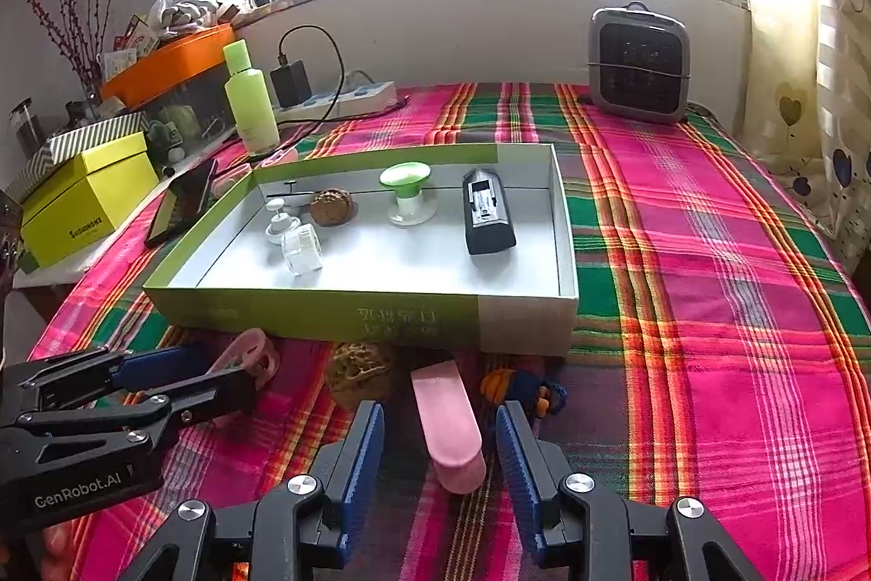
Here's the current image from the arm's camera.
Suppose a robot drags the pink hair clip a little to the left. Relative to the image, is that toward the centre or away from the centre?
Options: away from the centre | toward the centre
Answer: away from the centre
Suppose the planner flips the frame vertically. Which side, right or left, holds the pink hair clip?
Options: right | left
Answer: left
